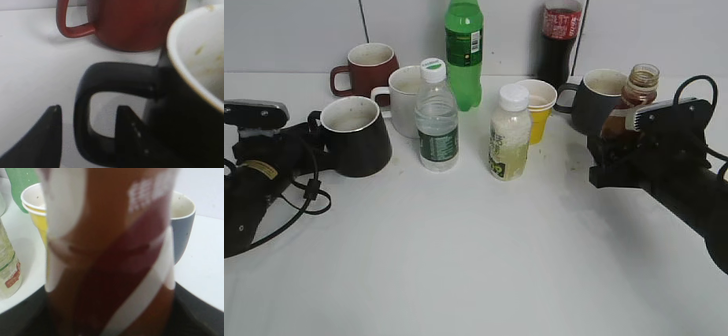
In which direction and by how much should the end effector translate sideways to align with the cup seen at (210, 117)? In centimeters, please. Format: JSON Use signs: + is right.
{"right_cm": 3.2}

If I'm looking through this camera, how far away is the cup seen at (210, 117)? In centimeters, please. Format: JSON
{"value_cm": 7.1}

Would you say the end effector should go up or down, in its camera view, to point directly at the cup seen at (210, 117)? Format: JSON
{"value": "up"}

